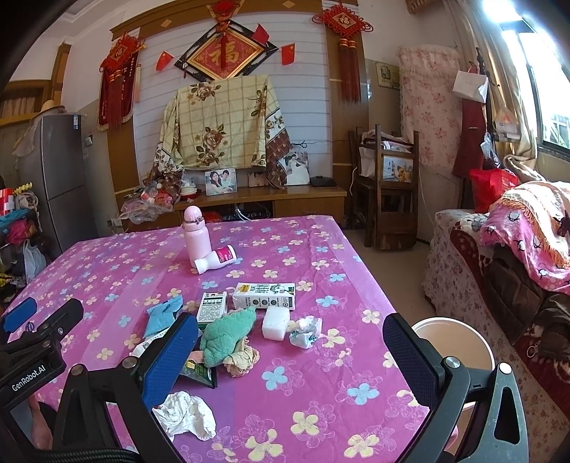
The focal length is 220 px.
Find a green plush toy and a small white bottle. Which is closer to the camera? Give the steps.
Green plush toy: pixel (220, 336), depth ≈ 28.7 cm
Small white bottle: pixel (224, 256), depth ≈ 55.3 cm
Comparison: 28.7 < 55.3
Answer: green plush toy
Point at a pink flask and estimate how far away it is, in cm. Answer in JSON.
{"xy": [196, 237], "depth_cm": 53.4}
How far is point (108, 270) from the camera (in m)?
0.573
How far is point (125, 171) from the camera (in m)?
1.529
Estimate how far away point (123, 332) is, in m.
0.346
